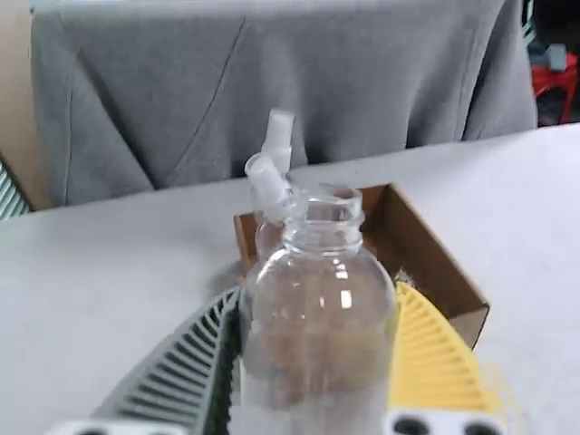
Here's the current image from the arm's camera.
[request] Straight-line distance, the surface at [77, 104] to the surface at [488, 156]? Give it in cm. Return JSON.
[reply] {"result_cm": 48.4}
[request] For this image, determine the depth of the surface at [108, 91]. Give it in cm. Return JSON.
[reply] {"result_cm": 44.3}
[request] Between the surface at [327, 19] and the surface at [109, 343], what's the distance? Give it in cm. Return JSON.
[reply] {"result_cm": 37.1}
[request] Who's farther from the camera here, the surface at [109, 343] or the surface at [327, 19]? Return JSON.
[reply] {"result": "surface at [327, 19]"}
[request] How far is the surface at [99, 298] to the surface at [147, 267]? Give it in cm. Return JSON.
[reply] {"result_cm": 5.1}
